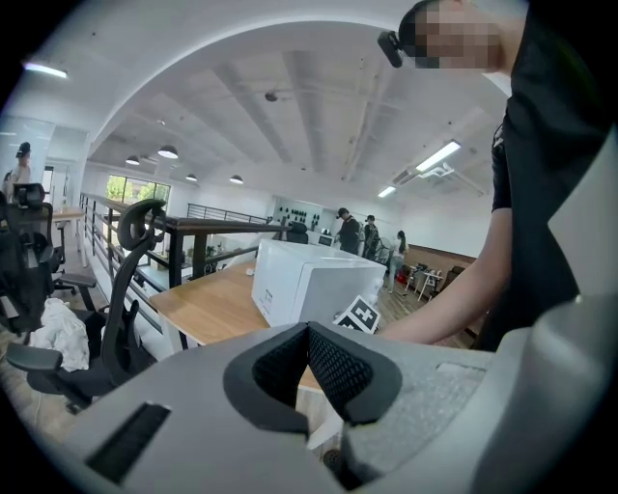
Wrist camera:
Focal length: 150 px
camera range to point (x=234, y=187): 5.35 m
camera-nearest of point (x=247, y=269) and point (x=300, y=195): point (x=247, y=269)
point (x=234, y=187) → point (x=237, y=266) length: 5.79 m
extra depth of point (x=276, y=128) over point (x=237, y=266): 2.48 m
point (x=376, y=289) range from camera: 0.59 m
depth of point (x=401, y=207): 5.02 m
